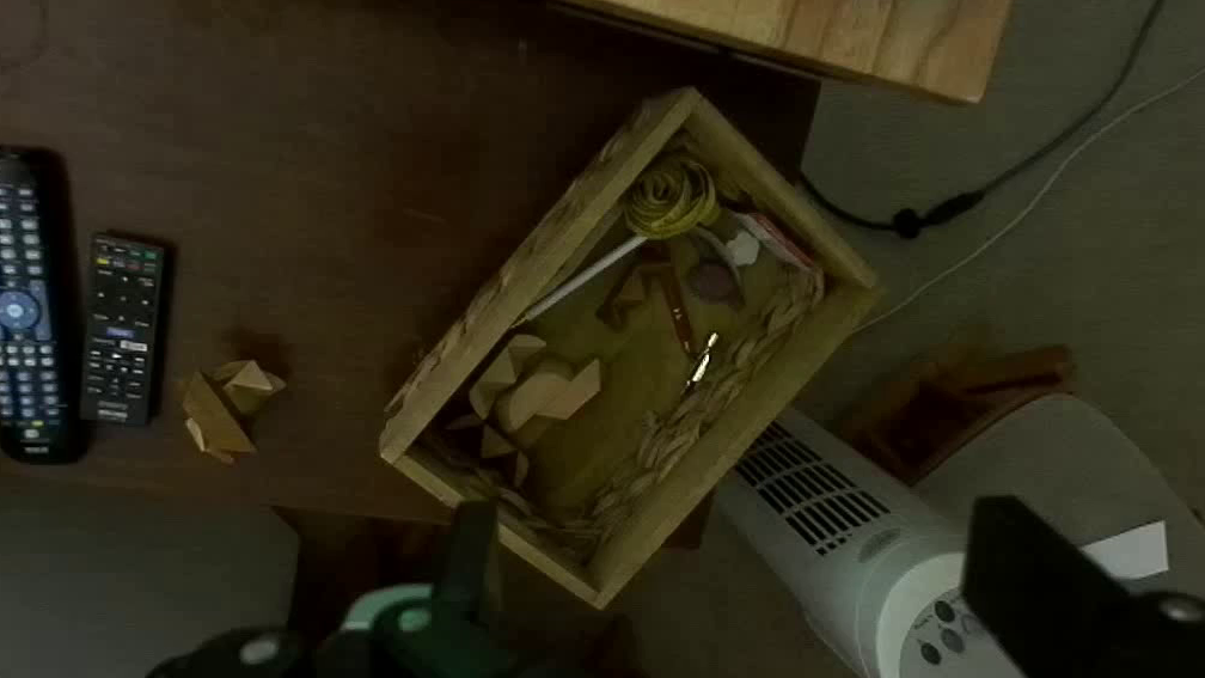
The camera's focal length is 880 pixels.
Q1. Looking at this photo's reflection in a mirror, which side of the picture is the shorter remote at pixel (121, 358) on, left or right?
A1. right

Q2. If you covered the half of the photo that does show the long remote at pixel (10, 175), which half would stay visible, left or right?
A2. right

